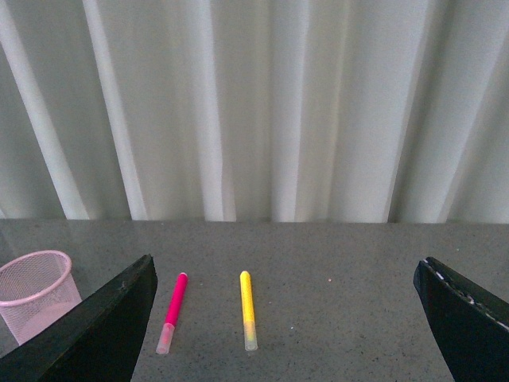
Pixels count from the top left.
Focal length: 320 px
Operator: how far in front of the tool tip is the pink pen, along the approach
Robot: Approximately 21.2 cm.
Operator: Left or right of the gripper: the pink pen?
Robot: Left.
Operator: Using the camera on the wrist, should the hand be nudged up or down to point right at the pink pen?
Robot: Down.
